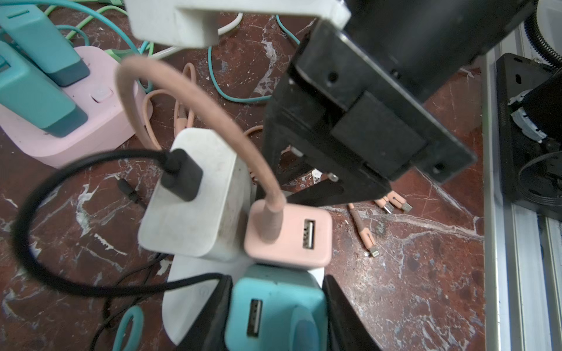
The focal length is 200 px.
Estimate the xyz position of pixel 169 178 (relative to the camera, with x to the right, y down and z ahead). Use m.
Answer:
(-0.040, 0.001, 0.071)

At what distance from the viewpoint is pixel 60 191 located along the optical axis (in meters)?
0.168

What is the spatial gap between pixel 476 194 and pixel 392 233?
98 mm

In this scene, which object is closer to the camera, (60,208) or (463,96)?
(60,208)

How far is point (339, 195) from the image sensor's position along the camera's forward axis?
10.2cm

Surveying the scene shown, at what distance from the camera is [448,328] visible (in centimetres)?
14.6

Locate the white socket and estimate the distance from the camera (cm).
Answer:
(188, 300), 12.8 cm

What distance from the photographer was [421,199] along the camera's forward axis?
0.183 metres

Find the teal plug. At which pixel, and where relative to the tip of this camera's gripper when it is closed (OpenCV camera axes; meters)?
[274,299], offset (-0.001, -0.007, -0.020)

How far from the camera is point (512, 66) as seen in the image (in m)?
0.244

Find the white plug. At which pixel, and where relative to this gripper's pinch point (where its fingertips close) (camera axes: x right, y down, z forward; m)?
(188, 225), offset (-0.035, -0.032, -0.016)

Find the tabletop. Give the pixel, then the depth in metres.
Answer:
(410, 273), 0.159 metres

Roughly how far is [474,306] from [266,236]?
184 mm

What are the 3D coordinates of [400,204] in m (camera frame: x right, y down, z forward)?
(0.107, 0.024, 0.175)

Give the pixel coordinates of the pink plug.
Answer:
(289, 234)

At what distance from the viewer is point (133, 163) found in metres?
0.181

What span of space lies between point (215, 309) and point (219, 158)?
56 millimetres

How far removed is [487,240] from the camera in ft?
0.565

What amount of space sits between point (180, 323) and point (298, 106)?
0.468 ft

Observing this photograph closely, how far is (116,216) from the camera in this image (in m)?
0.163

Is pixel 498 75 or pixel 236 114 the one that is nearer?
pixel 236 114

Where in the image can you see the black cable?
(30, 213)

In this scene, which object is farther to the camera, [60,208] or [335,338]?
[60,208]
